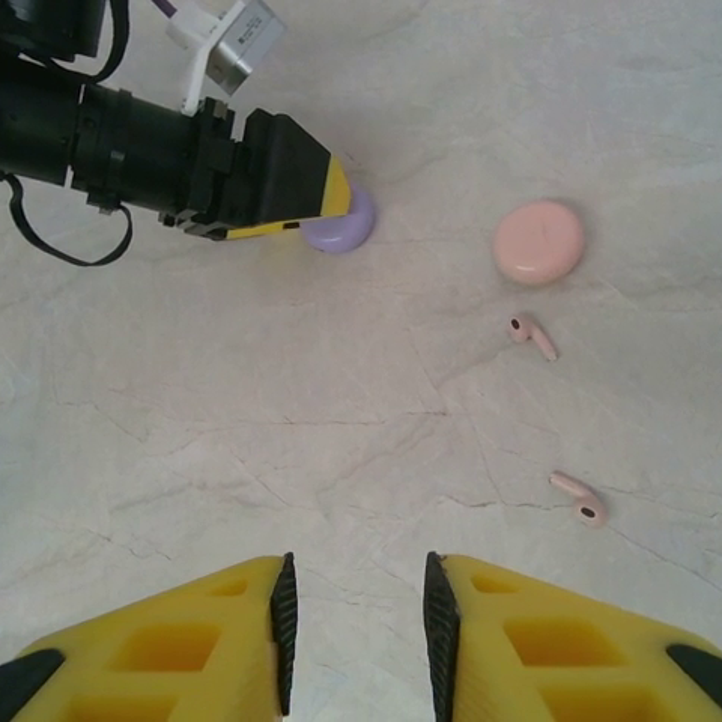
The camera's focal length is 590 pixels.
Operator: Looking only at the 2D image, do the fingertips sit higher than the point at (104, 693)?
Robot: yes
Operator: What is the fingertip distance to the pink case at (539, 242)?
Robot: 10.8 in
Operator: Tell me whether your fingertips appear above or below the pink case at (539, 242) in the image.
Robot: below
